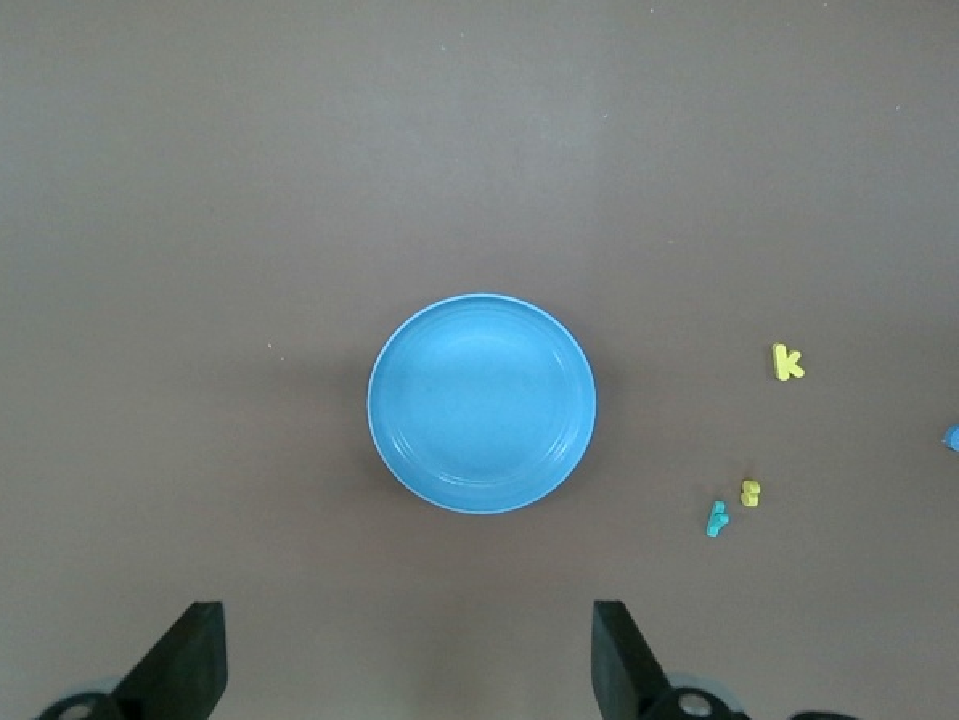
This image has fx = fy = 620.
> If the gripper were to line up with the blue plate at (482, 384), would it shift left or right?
Right.
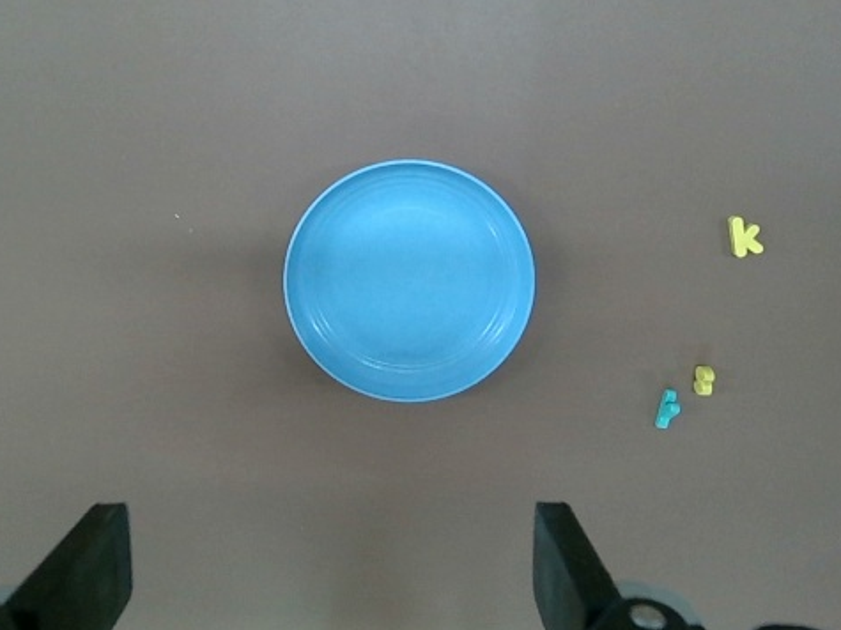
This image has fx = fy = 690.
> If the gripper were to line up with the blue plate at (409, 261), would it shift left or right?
Right.
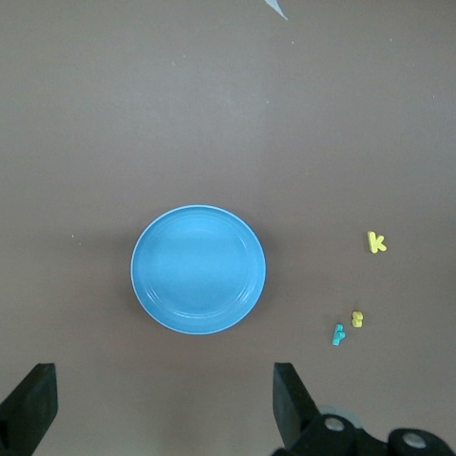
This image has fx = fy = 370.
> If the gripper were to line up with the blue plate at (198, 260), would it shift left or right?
Right.
